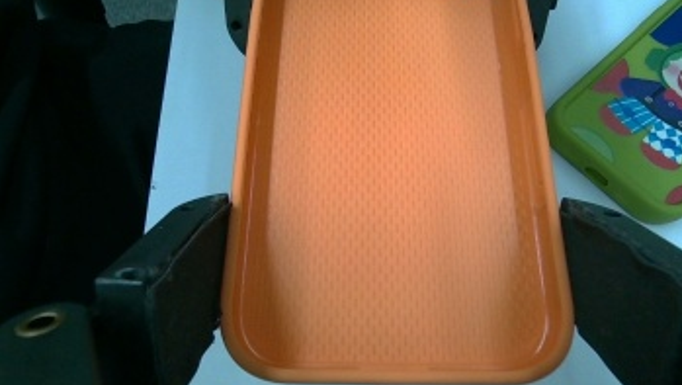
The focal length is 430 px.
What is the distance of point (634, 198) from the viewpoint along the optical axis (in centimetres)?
18.2

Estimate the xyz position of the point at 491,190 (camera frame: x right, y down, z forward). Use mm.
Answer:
(34, 0, 94)

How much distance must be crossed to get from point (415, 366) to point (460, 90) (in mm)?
64

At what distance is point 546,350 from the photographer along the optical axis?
7.9 cm

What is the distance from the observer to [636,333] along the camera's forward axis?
64mm

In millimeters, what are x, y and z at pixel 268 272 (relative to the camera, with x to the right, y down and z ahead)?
(-15, 17, 89)

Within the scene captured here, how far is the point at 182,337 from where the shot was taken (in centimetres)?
6.6

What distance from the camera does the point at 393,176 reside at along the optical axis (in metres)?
0.096

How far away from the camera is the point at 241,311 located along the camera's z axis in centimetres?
8.4

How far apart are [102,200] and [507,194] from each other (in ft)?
0.822

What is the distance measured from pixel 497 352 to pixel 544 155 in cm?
4.2

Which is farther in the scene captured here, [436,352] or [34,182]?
[34,182]

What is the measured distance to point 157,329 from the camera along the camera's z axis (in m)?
0.057

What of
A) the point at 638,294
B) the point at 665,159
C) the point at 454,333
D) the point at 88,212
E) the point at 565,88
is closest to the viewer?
the point at 638,294

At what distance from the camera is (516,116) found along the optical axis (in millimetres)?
99

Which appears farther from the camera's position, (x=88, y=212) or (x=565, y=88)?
(x=88, y=212)

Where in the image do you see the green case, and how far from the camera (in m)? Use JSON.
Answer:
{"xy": [669, 100], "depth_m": 0.197}

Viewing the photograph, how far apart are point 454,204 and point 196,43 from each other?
19.4 cm
